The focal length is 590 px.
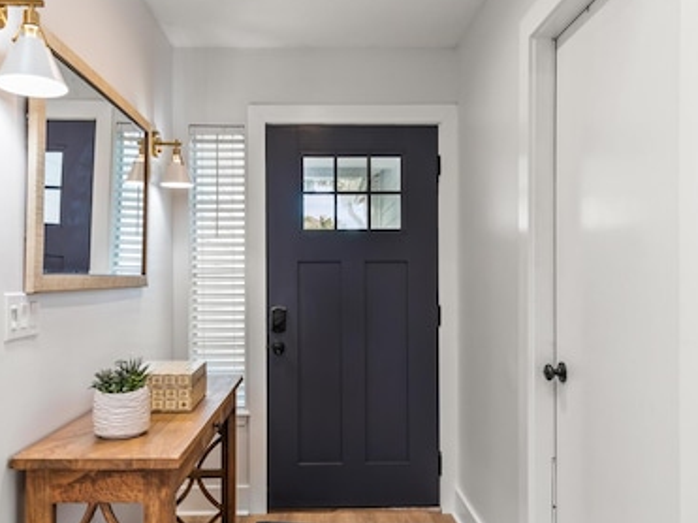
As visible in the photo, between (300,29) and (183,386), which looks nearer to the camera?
(183,386)

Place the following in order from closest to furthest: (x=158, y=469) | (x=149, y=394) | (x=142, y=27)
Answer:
1. (x=158, y=469)
2. (x=149, y=394)
3. (x=142, y=27)

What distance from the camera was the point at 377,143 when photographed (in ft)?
10.1

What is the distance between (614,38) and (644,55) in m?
0.18

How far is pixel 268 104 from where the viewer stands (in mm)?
3076

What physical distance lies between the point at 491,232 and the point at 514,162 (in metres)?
0.38

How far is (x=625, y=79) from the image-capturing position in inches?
59.0

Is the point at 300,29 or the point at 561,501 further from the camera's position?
the point at 300,29

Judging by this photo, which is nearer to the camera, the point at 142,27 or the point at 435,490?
the point at 142,27

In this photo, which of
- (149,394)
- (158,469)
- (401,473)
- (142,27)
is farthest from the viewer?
(401,473)

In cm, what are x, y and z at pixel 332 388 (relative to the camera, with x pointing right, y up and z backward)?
(-9, -66, -303)

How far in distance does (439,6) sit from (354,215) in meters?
1.05

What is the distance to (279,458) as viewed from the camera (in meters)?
3.02

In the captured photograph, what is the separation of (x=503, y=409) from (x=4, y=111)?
189 centimetres

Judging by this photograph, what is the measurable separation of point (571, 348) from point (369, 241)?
1.43 meters

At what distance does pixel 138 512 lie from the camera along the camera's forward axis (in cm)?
243

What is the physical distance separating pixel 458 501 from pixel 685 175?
2297 millimetres

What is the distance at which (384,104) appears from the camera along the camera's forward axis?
310 cm

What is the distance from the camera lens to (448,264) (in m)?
3.06

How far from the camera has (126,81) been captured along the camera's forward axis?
7.73ft

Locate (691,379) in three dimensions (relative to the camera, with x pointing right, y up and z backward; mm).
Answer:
(604, -208, -1037)

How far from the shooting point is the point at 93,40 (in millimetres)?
2002

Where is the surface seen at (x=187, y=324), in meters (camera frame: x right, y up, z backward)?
(-0.83, -0.33, -3.04)
